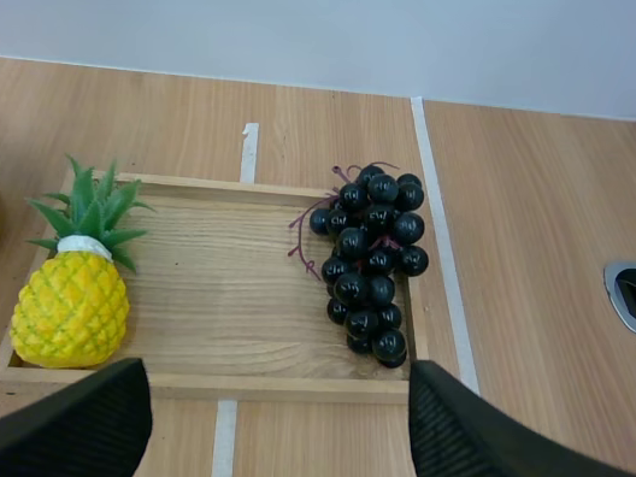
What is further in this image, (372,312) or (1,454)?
(372,312)

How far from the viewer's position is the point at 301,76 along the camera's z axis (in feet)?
1.52

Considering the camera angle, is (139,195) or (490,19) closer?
(139,195)

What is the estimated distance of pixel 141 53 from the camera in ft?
1.45

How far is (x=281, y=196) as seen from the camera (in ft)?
1.20

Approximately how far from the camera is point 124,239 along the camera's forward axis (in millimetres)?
297

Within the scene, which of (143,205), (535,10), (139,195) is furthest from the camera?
(535,10)

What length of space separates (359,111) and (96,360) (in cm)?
32.5

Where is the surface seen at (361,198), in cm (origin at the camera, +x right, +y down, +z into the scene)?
(3.1, -2.8, 33.0)

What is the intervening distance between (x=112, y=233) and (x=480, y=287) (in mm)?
269

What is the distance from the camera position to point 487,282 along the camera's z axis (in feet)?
1.21

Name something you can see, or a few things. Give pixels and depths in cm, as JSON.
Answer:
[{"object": "tray", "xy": [222, 286], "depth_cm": 33.1}, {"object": "grapes", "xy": [369, 260], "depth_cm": 30.6}]

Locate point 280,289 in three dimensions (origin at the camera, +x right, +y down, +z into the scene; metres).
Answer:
(-0.027, 0.037, 0.334)

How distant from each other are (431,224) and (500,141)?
0.14 m

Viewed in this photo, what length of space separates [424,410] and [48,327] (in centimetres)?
21.8

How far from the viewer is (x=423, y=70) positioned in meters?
0.46

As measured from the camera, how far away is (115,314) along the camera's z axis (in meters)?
0.27

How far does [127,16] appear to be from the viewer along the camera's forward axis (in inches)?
16.23
